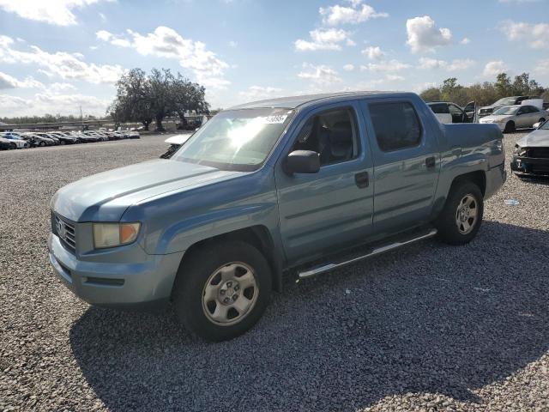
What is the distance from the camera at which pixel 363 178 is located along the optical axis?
151 inches

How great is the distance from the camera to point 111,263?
9.35ft

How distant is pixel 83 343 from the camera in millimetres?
3332

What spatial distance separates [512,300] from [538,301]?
0.21 meters

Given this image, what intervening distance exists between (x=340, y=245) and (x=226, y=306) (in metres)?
1.30

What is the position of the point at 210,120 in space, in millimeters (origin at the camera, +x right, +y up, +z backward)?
(-717, 958, -4605)

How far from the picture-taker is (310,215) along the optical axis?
3.55 metres

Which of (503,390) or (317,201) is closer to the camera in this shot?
(503,390)

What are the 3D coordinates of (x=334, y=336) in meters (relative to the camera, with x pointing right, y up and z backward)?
(0.48, -1.04, -3.26)

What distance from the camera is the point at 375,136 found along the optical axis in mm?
4023

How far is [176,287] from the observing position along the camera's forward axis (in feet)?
9.93

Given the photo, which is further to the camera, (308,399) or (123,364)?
(123,364)

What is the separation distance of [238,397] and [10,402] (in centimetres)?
148

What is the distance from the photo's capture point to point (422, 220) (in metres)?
4.60

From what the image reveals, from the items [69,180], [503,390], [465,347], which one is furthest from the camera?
[69,180]

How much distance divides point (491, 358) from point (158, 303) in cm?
239

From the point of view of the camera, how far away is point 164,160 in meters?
4.25

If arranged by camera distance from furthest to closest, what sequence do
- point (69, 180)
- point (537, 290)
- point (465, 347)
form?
point (69, 180)
point (537, 290)
point (465, 347)

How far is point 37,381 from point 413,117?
13.7 ft

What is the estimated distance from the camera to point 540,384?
8.52 ft

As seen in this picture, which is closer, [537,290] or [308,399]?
[308,399]

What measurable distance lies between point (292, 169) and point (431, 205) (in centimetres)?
209

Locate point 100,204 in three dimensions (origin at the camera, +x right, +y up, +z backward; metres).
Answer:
(-1.25, 0.01, -2.95)
